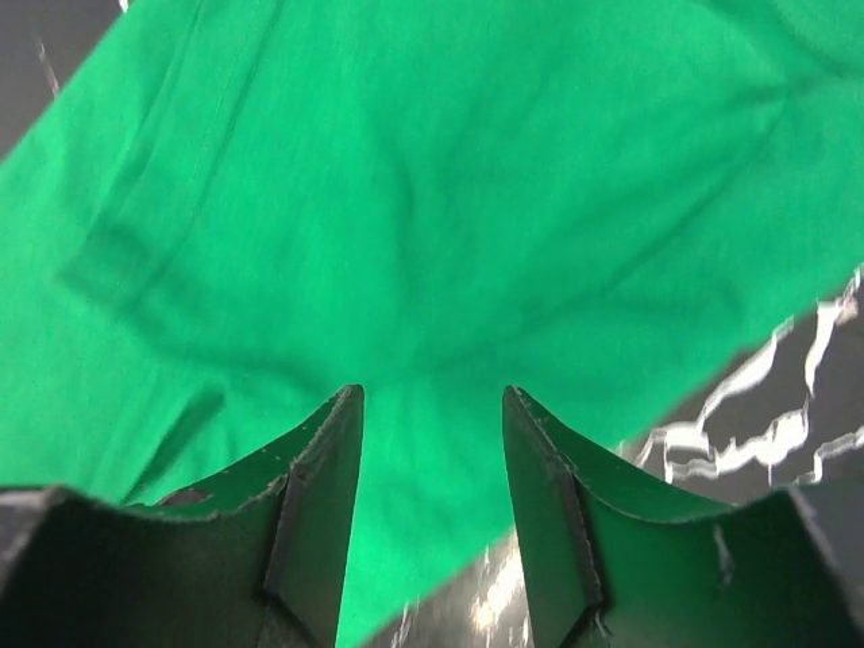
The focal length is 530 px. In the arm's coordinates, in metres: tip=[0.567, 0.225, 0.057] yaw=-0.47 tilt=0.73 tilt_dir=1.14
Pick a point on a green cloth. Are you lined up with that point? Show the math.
Green cloth: pixel (436, 203)
Where the gripper would land if it went straight down: (435, 369)
Offset right in the image ≈ 0.001 m
Offset up in the image ≈ 0.056 m
Image right, in the arm's axes = (cos(yaw), sin(yaw)) = (cos(-0.47), sin(-0.47)) = (0.892, -0.453)
Image up, in the arm's axes = (-sin(yaw), cos(yaw)) = (0.453, 0.892)
Move = offset right × image right + offset up × image up = 0.001 × (0.892, -0.453) + 0.056 × (0.453, 0.892) = (0.026, 0.049) m
New position = tip + move = (0.567, 0.225) + (0.026, 0.049) = (0.593, 0.274) m
Distance to move = √(0.026² + 0.049²) = 0.055 m
Lined up (within 0.02 m)? 0.055 ≥ 0.02, so no
